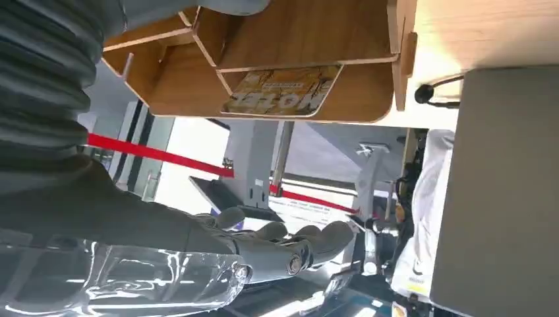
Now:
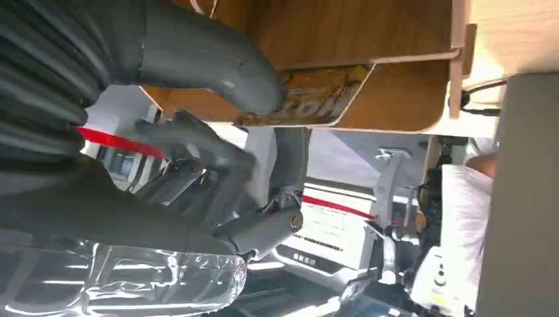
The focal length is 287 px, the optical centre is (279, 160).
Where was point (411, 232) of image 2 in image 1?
[391, 225]
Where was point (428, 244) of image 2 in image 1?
[406, 235]
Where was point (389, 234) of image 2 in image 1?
[370, 227]
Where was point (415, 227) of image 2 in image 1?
[395, 219]
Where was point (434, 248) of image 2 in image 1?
[412, 238]
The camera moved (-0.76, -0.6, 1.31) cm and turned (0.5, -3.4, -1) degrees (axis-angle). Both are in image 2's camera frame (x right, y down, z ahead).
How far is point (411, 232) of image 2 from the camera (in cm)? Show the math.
In image 1: (391, 225)
Lens distortion: small
With the camera's turn undone = (391, 225) rotated by (-0.5, 3.4, 1) degrees = (410, 231)
Parallax in x = 410 − 411 = -1 px, too small to triangulate
Estimated depth ≈ 201.9 cm
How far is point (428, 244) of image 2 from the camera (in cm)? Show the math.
In image 1: (406, 235)
Lens distortion: small
With the camera's turn undone = (406, 235) rotated by (-0.5, 3.4, 1) degrees = (426, 242)
Parallax in x = 426 − 428 = -2 px, too small to triangulate
Estimated depth ≈ 181.0 cm
